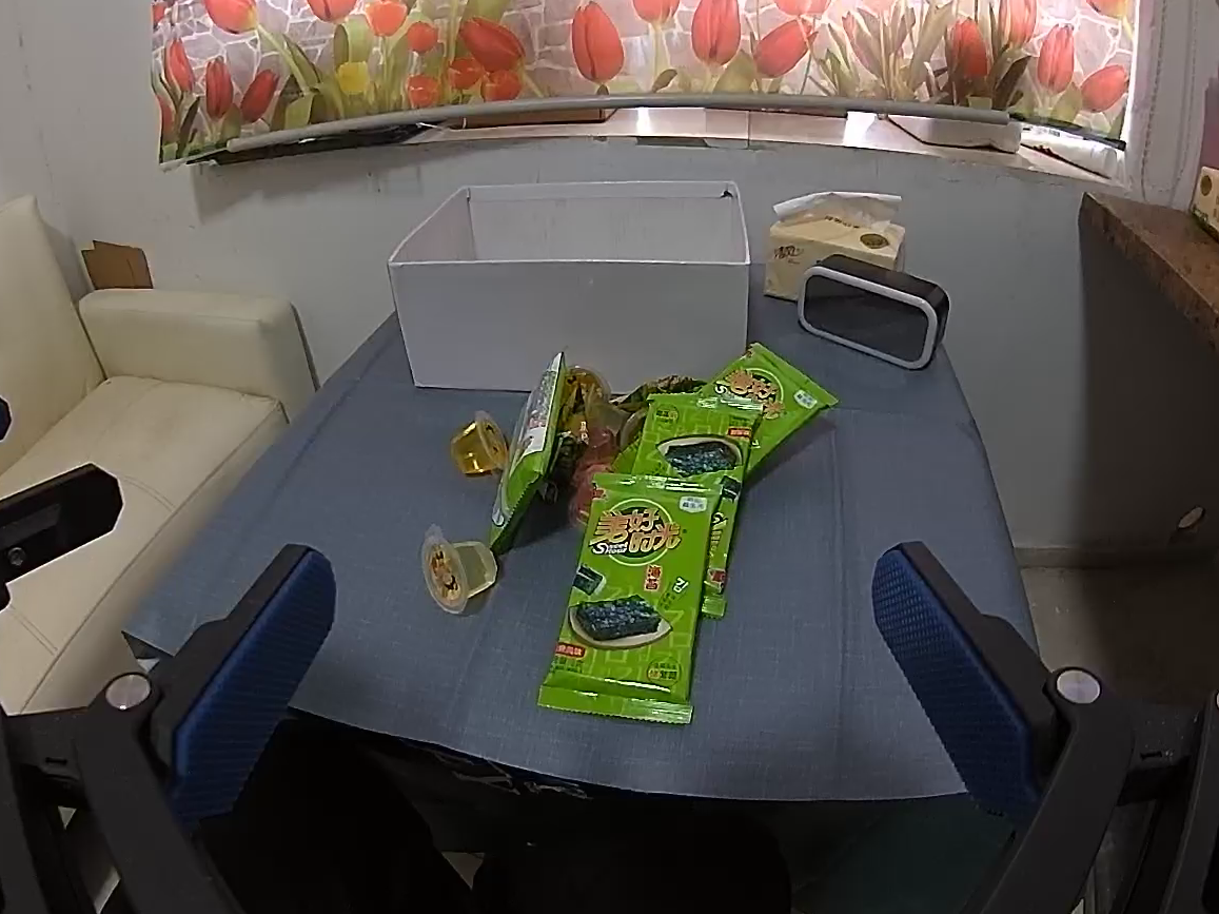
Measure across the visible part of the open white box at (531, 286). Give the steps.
True span ≈ 28.6 cm
Opposite edges: (391, 288), (750, 283)
Span in the image = √((750 - 391)² + (288 - 283)²) = 359 px
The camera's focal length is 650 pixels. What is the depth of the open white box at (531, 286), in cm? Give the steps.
Depth = focal length × true span / span in the image = 650 × 28.6 / 359 = 51.8 cm
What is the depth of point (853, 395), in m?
0.517
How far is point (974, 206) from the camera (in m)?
0.720
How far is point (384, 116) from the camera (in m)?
0.795
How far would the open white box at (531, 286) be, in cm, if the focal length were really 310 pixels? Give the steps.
Depth = focal length × true span / span in the image = 310 × 28.6 / 359 = 24.7 cm
